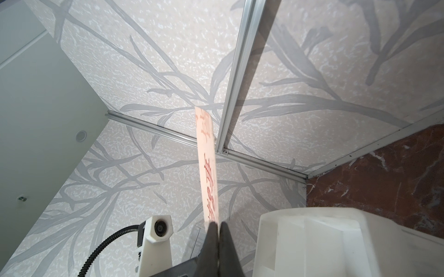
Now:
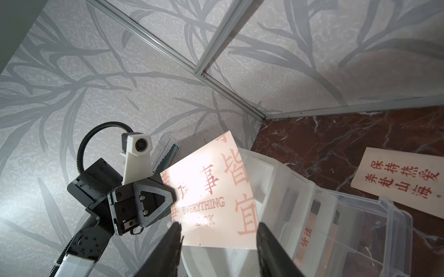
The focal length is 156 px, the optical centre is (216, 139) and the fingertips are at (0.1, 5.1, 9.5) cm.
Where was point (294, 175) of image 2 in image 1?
[410, 233]
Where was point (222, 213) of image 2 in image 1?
out of view
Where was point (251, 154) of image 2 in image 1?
[307, 212]
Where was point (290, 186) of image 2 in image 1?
[418, 260]
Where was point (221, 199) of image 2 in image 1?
out of view
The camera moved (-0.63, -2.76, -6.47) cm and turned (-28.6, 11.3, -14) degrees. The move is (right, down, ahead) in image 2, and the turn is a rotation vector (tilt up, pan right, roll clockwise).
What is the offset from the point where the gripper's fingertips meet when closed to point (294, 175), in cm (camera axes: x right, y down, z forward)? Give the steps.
In image 1: (410, 233)
Lens distortion: small, but non-square pixels can throw off triangulation
Depth ≈ 26.8 cm
Right of the camera ≈ 13.4 cm
Down from the camera ≈ 5.8 cm
From the fingertips = (right, down, depth) − fingertips = (13.4, 5.8, 26.8) − (0.1, 5.1, 9.5) = (13.3, 0.7, 17.3) cm
If I closed now, would that point be between the fingertips? no
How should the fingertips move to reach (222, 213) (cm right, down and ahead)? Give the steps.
In image 1: out of view, so can't triangulate
Depth ≈ 15.0 cm
Right of the camera ≈ 0.6 cm
Down from the camera ≈ 6.7 cm
From the fingertips = (right, down, depth) − fingertips = (0.6, 6.7, 15.0) − (0.1, 5.1, 9.5) = (0.5, 1.6, 5.5) cm
If I closed now, would that point be between the fingertips? no
